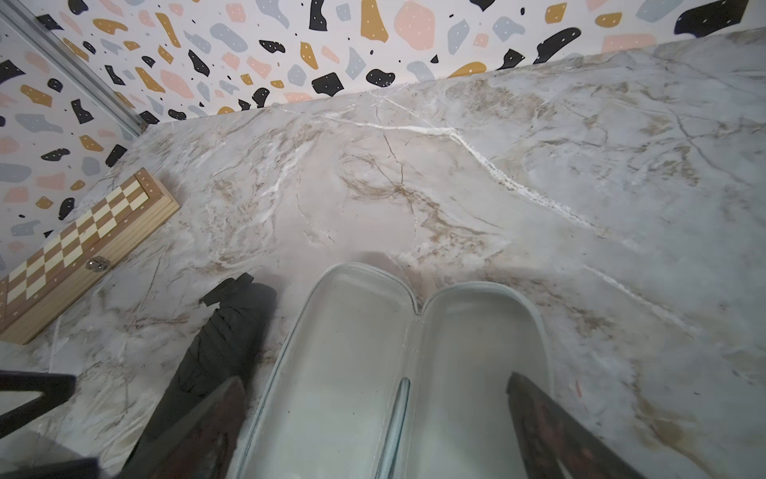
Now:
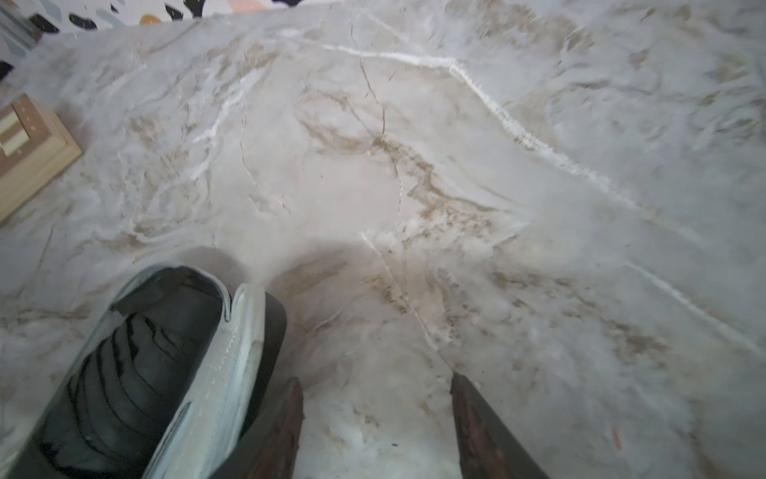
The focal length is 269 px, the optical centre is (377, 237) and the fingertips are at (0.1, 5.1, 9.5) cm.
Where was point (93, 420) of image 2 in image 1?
[214, 366]
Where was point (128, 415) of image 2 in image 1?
[235, 362]
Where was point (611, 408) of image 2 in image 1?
[573, 368]
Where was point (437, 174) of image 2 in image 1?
[442, 210]
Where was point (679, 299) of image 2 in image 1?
[623, 290]
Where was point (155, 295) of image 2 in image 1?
[233, 289]
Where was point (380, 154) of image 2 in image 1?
[399, 198]
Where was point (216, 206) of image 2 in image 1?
[279, 240]
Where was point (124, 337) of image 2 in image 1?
[220, 320]
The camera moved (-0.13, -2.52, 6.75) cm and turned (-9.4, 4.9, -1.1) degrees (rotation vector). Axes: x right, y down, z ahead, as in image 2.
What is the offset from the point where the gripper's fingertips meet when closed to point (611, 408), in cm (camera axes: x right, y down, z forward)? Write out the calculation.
In image 1: (573, 368)
Lens distortion: small
With the camera's turn undone = (573, 368) rotated by (9.4, -4.9, 1.1) degrees = (528, 315)
Parallax in y = 315 - 408 = -93 px
Pixels from centre = 315 - 237 = 78 px
Depth = (focal length · move down - pixels from centre · move ahead) / parallax = (269 · (-2.52) - 78 · 6.75) / (-93) = (-677.88 - 526.5) / (-93) = -1204.38 / (-93) = 13.0 cm
Right of the camera ≈ 11.4 cm
Down from the camera ≈ 7.8 cm
Offset = (right, down, depth) - fingertips = (11.4, 7.8, 13.0) - (0.1, 5.1, 9.5) = (11.3, 2.7, 3.5) cm
Between the fingers? no
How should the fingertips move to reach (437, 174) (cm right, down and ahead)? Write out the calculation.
In image 1: (442, 210)
Lens distortion: small
With the camera's turn undone = (442, 210) rotated by (9.4, -4.9, 1.1) degrees = (421, 166)
Parallax in x = 421 - 437 = -16 px
Pixels from centre = 421 - 377 = 44 px
Depth = (focal length · move right - pixels from centre · move ahead) / parallax = (269 · (-0.13) - 44 · 6.75) / (-16) = (-34.97 - 297) / (-16) = -331.97 / (-16) = 20.7 cm
Right of the camera ≈ 4.7 cm
Down from the camera ≈ -4.6 cm
Offset = (right, down, depth) - fingertips = (4.7, -4.6, 20.7) - (0.1, 5.1, 9.5) = (4.6, -9.7, 11.2) cm
Between the fingers? no
